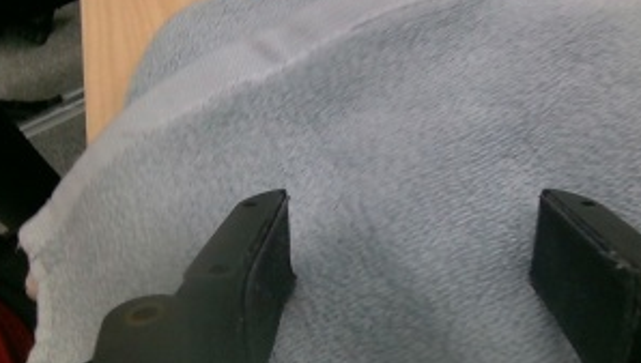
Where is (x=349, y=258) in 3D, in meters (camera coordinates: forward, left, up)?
(0.123, -0.008, -0.021)

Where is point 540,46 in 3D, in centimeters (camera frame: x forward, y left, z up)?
(15.0, -7.4, 4.5)

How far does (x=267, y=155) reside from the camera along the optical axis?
0.535ft

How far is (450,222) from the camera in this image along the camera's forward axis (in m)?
0.113

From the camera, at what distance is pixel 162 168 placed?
0.544ft

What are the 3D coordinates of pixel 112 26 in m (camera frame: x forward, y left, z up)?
(0.238, 0.099, 0.074)

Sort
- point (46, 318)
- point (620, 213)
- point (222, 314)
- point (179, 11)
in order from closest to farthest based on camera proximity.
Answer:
1. point (222, 314)
2. point (620, 213)
3. point (46, 318)
4. point (179, 11)

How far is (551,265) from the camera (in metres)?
0.086

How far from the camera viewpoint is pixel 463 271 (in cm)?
10.5

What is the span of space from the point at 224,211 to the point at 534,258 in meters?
0.094

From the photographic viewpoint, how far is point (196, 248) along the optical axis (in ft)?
0.456

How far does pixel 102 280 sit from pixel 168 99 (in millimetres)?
73

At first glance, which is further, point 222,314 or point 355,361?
point 355,361

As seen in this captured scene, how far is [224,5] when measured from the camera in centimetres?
21.0

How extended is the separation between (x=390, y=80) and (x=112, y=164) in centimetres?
10.1

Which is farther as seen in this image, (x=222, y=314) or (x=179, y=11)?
(x=179, y=11)

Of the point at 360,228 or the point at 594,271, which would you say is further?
the point at 360,228

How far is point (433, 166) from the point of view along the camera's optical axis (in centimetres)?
12.6

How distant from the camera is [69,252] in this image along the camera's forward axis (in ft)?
0.512

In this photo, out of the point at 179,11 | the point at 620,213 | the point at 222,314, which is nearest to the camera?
the point at 222,314

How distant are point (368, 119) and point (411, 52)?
0.033 meters

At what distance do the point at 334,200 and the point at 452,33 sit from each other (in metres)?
0.079

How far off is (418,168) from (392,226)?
0.063ft
